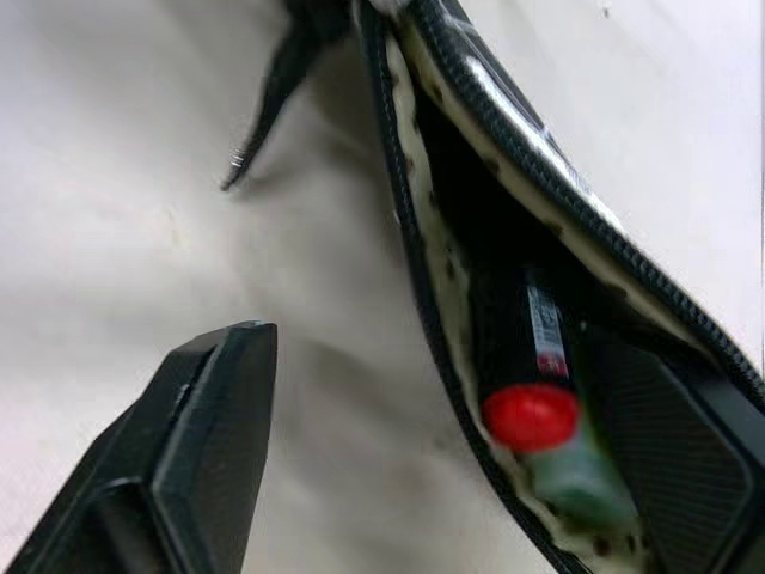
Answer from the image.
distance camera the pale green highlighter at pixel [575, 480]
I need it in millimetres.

about 87 mm

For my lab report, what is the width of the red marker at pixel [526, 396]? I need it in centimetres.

about 1.7 cm

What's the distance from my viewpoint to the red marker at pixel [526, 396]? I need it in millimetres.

about 84 mm

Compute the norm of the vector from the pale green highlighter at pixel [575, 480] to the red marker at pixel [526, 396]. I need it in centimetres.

about 2.0 cm

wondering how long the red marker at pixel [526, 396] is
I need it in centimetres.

about 3.5 cm

